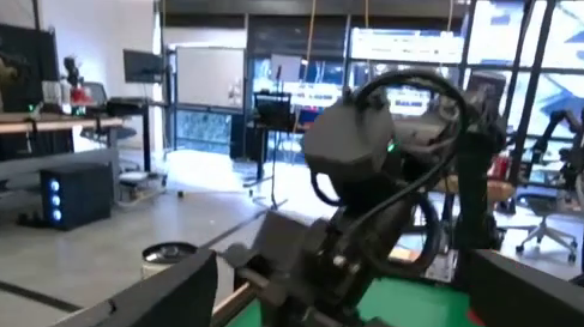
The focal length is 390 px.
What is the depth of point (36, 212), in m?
2.792
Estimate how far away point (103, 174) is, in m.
2.878
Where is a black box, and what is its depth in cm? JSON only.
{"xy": [77, 185], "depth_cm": 269.1}
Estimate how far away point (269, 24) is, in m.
3.888
